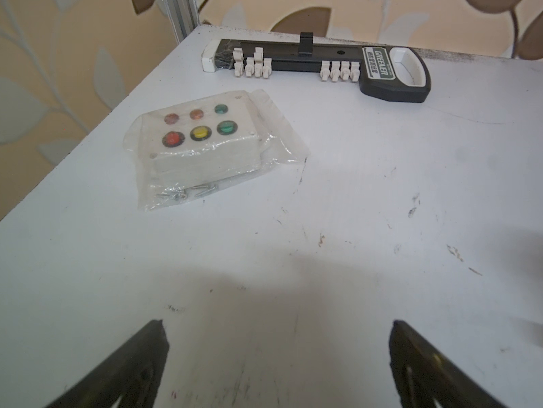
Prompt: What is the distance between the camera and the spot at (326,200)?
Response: 7.4 in

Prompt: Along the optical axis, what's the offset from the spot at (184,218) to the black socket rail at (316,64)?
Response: 3.9 in

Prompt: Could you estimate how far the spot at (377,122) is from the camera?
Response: 9.4 in

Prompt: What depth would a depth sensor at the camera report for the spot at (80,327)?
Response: 5.7 in

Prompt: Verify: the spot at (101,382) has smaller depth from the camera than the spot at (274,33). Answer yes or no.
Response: yes

